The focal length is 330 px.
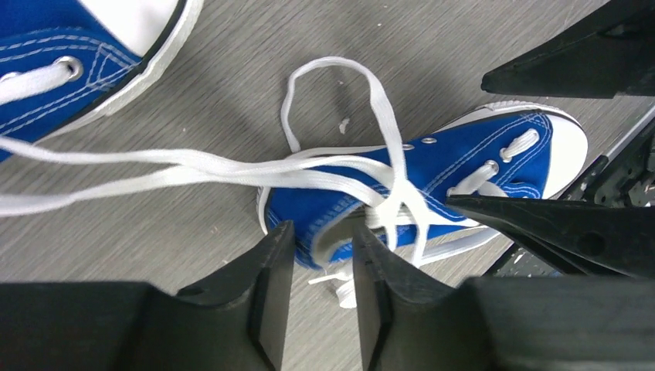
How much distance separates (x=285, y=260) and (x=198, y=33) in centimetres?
13.6

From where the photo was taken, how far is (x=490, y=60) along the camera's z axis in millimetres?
249

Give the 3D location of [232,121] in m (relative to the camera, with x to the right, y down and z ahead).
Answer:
(-0.056, -0.038, 0.196)

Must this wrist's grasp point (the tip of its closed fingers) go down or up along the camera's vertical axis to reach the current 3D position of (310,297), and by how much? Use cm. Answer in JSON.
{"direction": "down", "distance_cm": 6.2}

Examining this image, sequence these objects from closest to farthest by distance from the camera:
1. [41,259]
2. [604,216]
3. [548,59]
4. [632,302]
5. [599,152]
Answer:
[632,302] < [604,216] < [548,59] < [41,259] < [599,152]

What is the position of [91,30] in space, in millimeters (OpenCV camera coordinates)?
(-91, -60, 128)

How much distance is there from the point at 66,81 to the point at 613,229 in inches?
7.86

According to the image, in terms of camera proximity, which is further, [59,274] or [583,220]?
[59,274]

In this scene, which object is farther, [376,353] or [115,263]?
[115,263]

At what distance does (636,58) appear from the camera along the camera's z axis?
137 millimetres

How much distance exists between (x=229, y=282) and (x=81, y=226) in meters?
0.152

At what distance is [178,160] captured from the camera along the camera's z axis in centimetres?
18.4

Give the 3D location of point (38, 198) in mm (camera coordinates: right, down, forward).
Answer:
(-149, 6, 170)

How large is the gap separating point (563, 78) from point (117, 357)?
0.199 metres

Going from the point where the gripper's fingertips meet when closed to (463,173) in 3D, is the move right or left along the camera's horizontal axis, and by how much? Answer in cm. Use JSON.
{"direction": "right", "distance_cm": 8.1}

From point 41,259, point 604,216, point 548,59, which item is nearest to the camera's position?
point 604,216

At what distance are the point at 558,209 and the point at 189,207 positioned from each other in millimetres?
184

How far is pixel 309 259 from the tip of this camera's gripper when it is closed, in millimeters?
18

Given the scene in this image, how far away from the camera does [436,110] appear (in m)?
0.243

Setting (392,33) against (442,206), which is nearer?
(442,206)

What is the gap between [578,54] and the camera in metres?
0.144

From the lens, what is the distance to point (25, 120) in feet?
0.419

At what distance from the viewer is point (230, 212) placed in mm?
208

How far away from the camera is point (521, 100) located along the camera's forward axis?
26.8cm

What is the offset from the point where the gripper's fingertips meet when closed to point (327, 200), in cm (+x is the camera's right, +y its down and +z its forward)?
(0.3, -1.2, 0.5)

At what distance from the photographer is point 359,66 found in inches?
8.25

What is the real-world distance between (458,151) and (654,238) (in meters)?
0.109
